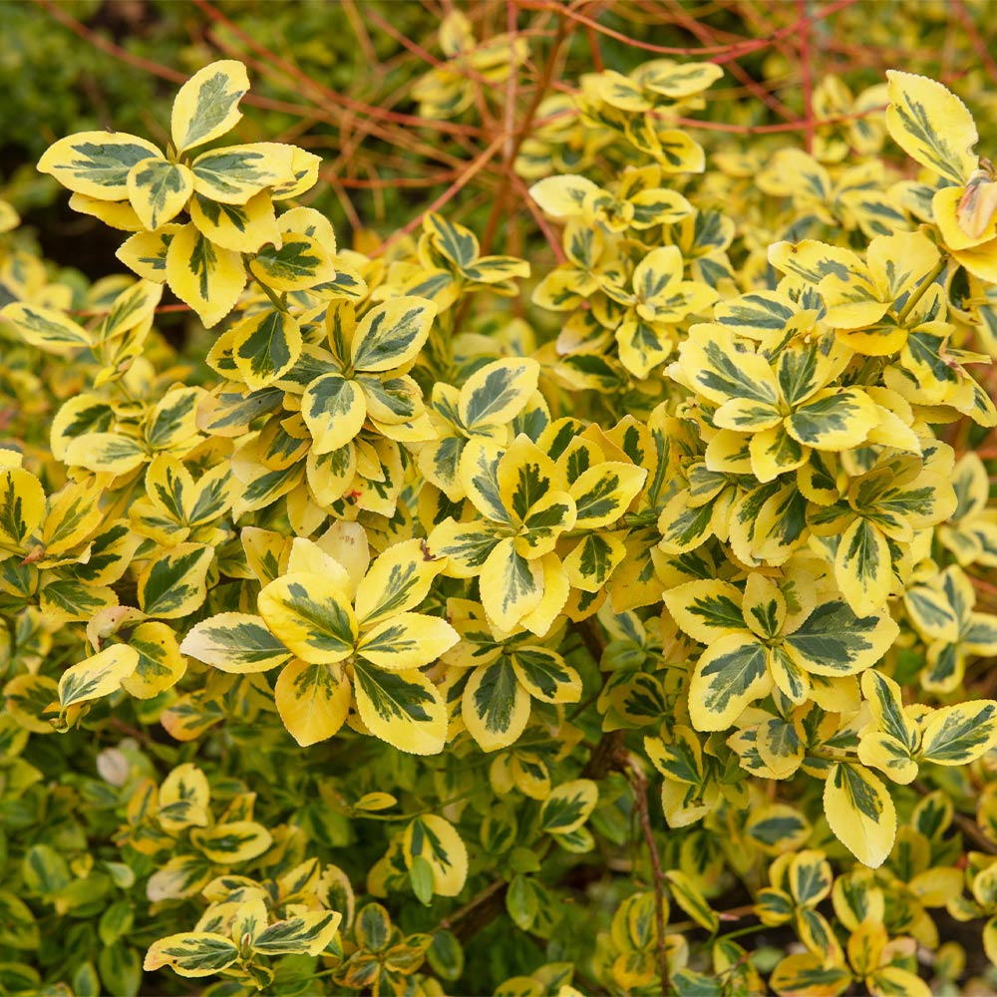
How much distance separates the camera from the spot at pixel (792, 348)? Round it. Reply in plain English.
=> The spot at pixel (792, 348) appears at a camera distance of 44 centimetres.
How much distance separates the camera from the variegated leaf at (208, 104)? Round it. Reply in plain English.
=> The variegated leaf at (208, 104) appears at a camera distance of 42 centimetres.
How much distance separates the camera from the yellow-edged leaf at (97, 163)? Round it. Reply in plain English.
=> The yellow-edged leaf at (97, 163) appears at a camera distance of 42 centimetres.
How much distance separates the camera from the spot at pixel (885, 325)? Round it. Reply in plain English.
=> The spot at pixel (885, 325) appears at a camera distance of 43 centimetres.
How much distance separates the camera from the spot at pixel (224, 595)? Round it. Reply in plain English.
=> The spot at pixel (224, 595) appears at a camera distance of 50 centimetres.
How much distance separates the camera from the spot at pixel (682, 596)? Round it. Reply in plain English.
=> The spot at pixel (682, 596) appears at a camera distance of 44 centimetres.
